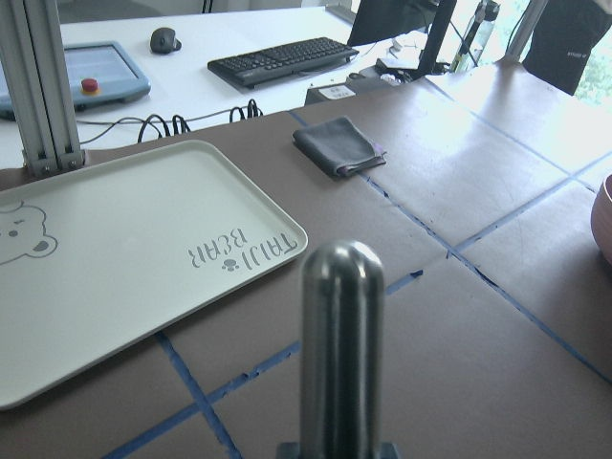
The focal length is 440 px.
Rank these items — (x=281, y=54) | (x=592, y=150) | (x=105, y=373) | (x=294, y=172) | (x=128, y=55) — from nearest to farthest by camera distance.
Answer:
(x=105, y=373) → (x=294, y=172) → (x=592, y=150) → (x=128, y=55) → (x=281, y=54)

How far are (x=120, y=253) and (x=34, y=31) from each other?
254mm

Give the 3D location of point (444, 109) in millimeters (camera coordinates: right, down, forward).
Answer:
(297, -265, 959)

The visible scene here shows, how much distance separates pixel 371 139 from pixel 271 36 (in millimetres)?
709

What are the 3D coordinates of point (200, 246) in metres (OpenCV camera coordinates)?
(-0.129, 0.017, 0.541)

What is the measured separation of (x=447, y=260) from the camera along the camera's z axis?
0.610 m

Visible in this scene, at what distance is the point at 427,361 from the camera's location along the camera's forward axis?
1.580 feet

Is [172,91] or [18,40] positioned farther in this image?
[172,91]

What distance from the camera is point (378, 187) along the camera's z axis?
2.307 feet

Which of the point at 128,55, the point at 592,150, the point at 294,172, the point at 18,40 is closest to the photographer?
the point at 18,40

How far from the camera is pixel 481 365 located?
492 millimetres

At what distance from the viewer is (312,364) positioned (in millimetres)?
99

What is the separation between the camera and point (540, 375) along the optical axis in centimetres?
49.7

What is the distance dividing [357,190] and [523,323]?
0.294 m

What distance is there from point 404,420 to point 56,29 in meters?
0.549

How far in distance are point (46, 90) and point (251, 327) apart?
365 mm

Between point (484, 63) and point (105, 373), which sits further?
point (484, 63)

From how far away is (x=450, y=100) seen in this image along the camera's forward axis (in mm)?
1000

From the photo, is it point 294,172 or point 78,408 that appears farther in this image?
point 294,172

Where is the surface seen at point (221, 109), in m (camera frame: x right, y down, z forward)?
(-0.187, -0.270, 0.980)

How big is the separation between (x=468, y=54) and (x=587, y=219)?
0.714 meters

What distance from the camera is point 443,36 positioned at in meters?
1.157

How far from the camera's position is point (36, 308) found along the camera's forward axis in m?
0.439
